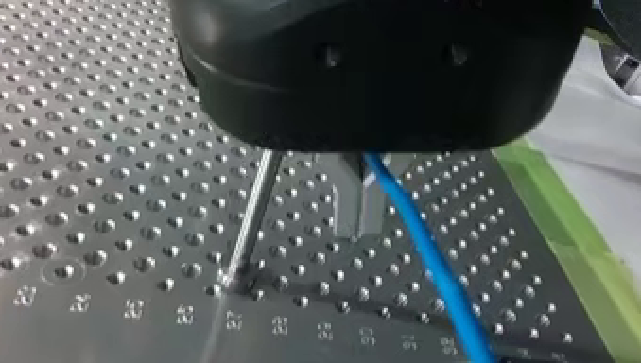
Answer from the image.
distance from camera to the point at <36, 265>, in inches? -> 9.1
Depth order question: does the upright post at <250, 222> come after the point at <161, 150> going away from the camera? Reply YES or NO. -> NO
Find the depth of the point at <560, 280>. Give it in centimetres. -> 33.0
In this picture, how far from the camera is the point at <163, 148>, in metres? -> 0.317
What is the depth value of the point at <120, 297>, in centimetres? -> 23.0
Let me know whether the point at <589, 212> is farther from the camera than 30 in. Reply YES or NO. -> NO
